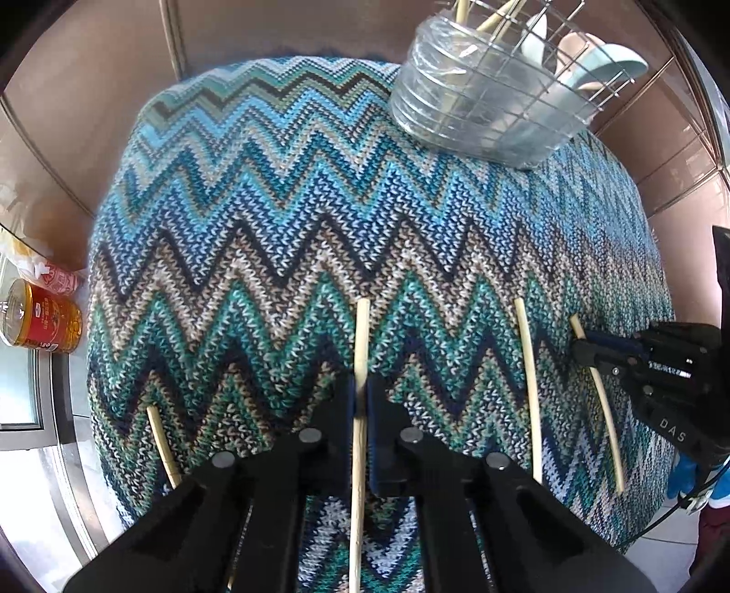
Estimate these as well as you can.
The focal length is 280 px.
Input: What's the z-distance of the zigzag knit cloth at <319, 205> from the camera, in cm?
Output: 13.5 centimeters
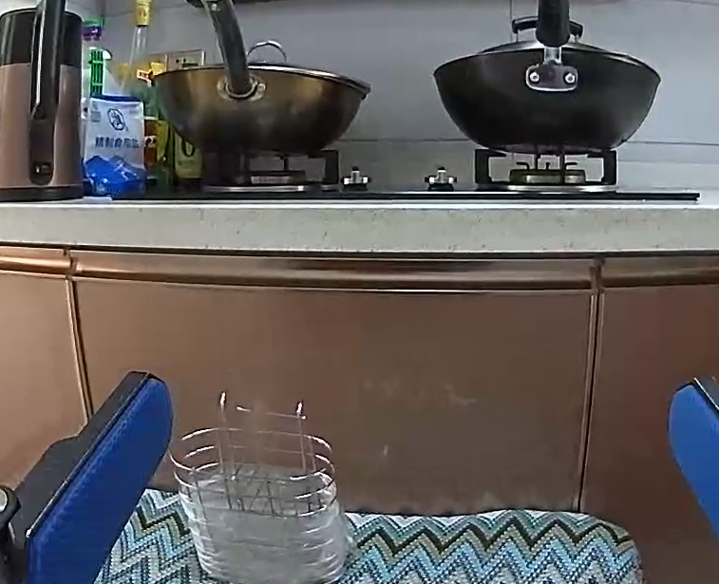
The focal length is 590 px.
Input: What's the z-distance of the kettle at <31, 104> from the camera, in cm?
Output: 63.6 centimeters
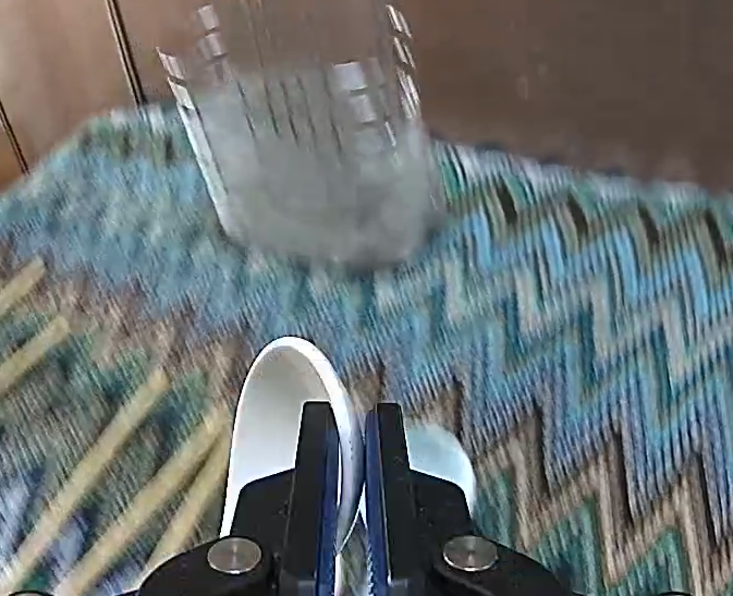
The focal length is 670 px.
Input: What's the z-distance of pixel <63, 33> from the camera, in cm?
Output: 57.6 centimeters
